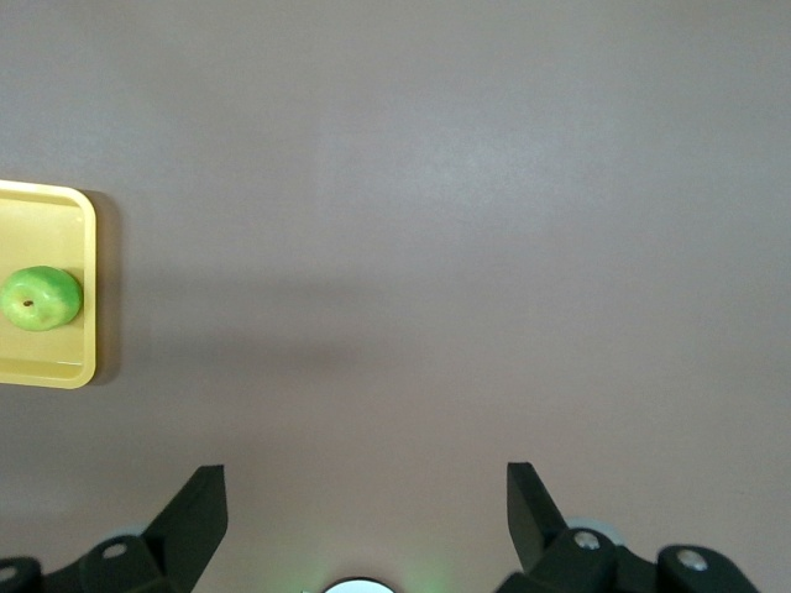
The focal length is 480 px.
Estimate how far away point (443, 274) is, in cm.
64.0
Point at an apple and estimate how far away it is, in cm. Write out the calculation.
Pixel: (40, 298)
Endpoints: (41, 266), (41, 330)
Apparent size = 330 − 266 = 64 px
Physical size ≈ 8.0 cm
Depth = focal length × physical size / apparent size = 480 × 8.0 / 64 = 60.0 cm
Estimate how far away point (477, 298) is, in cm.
64.6
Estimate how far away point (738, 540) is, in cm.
71.4
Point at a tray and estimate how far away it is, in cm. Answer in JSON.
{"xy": [50, 358], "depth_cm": 65.3}
